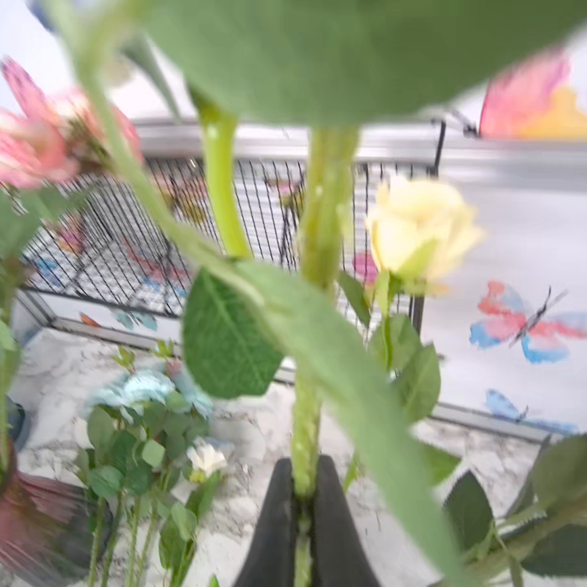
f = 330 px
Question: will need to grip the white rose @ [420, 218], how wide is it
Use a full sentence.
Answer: A gripper closing on the white rose @ [420, 218] needs an opening of about 5.7 centimetres.

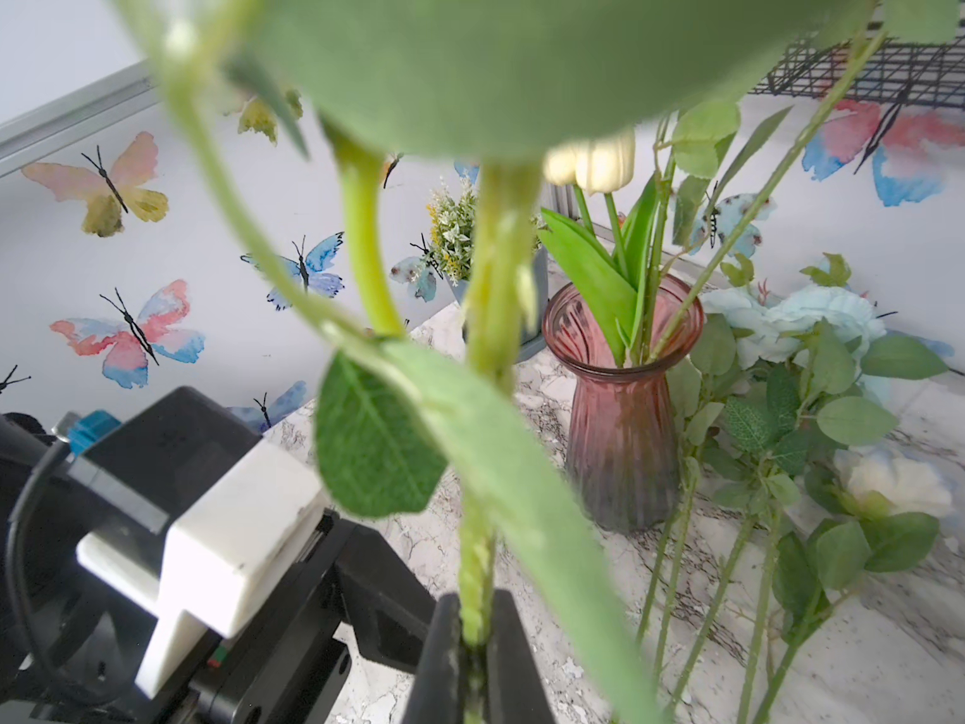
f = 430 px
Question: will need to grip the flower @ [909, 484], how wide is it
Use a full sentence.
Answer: A gripper closing on the flower @ [909, 484] needs an opening of about 4.0 centimetres.

